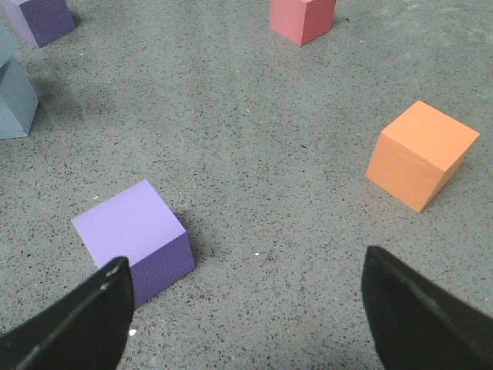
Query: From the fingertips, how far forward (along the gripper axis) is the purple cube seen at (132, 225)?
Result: 14.4 cm
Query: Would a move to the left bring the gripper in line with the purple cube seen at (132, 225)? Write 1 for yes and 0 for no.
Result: 1
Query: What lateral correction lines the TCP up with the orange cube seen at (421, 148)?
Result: right: 14.1 cm
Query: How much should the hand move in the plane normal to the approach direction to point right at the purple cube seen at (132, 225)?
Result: left: 8.4 cm, then down: 5.8 cm
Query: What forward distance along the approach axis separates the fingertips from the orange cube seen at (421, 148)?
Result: 20.5 cm
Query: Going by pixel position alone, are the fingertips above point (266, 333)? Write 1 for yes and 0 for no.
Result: 1
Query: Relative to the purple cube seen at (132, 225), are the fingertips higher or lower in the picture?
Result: lower
